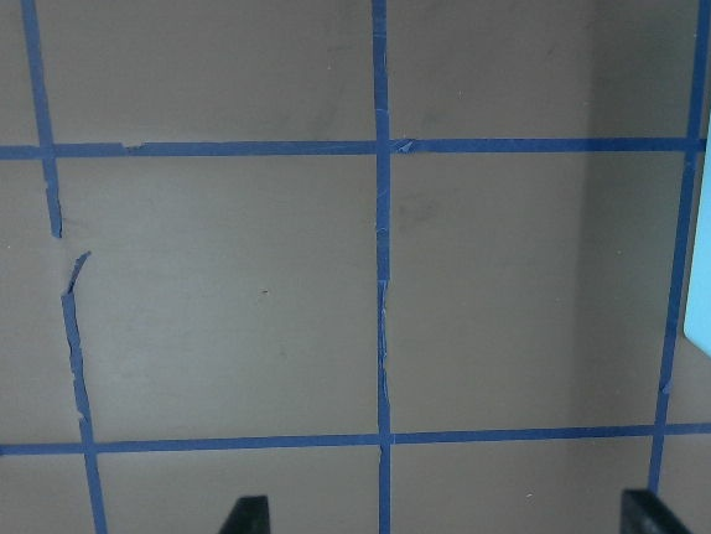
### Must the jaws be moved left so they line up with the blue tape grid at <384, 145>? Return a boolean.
True

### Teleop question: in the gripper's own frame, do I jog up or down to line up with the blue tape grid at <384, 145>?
up

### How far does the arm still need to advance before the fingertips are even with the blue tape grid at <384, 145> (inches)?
11.3

